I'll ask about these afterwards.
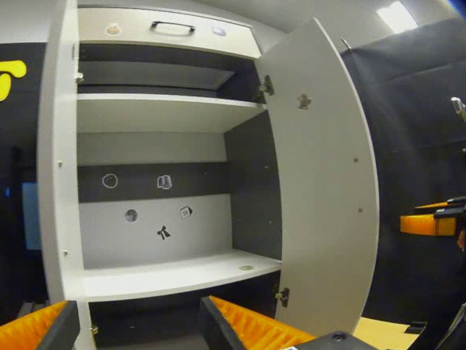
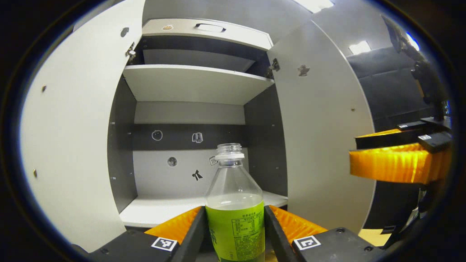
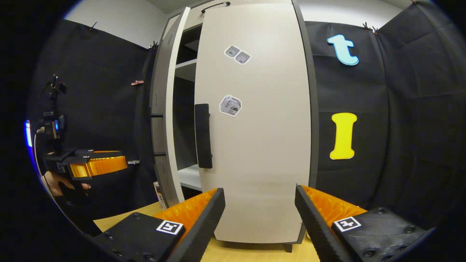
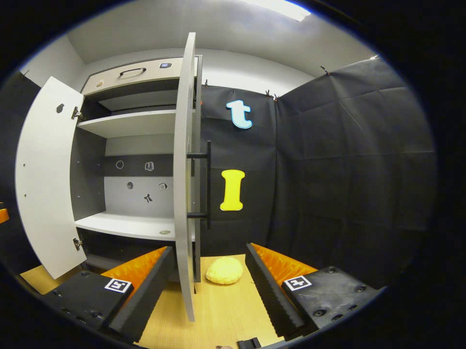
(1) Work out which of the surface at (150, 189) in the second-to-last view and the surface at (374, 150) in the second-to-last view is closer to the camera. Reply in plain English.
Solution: The surface at (374, 150) in the second-to-last view is the nearer one.
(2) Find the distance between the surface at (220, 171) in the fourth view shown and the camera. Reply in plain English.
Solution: Maybe 42.8 inches.
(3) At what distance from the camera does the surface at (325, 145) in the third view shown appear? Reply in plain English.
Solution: Somewhere near 32.7 inches.
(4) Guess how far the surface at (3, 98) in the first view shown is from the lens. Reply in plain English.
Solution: I'd say 26.2 inches.
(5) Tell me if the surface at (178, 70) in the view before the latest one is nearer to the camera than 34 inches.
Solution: Yes
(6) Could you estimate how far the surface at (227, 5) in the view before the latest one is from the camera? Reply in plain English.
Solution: Around 14.6 inches.
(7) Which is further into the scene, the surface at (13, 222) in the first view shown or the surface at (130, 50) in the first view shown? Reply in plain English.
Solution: The surface at (13, 222) in the first view shown is the farther one.
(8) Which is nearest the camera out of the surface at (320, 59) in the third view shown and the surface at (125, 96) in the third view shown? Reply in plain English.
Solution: The surface at (320, 59) in the third view shown is nearer the lens.
